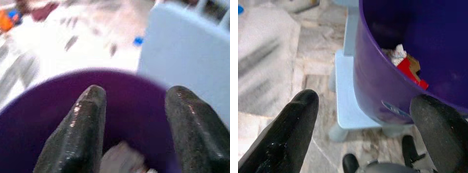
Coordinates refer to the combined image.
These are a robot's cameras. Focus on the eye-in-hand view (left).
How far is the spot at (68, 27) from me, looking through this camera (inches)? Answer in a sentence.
The range from the camera to the spot at (68, 27) is 54.2 in.
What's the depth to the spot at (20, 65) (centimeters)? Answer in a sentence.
The depth of the spot at (20, 65) is 114.2 cm.
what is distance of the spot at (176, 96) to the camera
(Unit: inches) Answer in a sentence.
From the viewpoint of this photo, the spot at (176, 96) is 3.5 in away.
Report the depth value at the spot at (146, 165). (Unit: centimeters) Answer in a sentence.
From where the picture was taken, the spot at (146, 165) is about 39.8 cm away.
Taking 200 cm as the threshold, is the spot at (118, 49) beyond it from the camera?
no
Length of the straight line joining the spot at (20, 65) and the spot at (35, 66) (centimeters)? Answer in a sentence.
The spot at (20, 65) and the spot at (35, 66) sit about 8.8 cm from each other.
